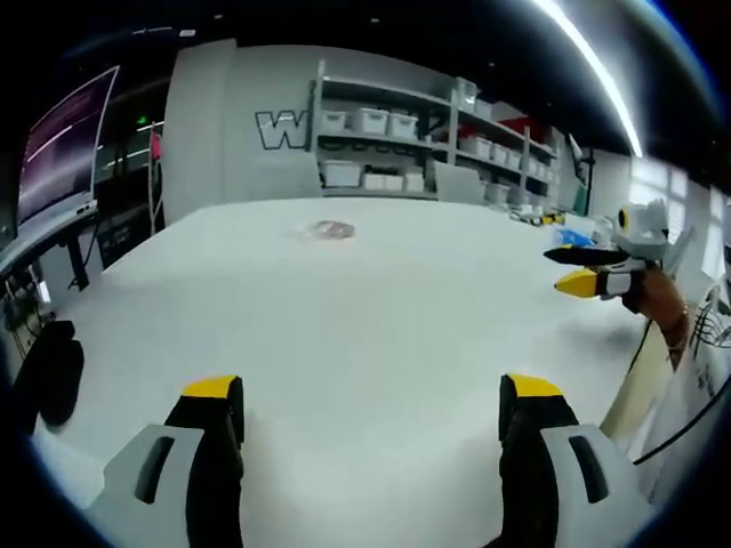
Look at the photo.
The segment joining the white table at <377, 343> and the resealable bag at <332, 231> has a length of 31.9 centimetres.
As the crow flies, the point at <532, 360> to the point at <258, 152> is 287.3 centimetres.
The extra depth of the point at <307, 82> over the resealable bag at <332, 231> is 162.5 centimetres.
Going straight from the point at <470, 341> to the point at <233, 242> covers 43.9 centimetres.
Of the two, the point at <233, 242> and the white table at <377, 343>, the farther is the point at <233, 242>.
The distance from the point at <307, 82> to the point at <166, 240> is 272.1 centimetres.
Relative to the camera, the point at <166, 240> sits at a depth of 43.5 centimetres.
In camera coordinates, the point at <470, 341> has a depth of 19.3 centimetres.
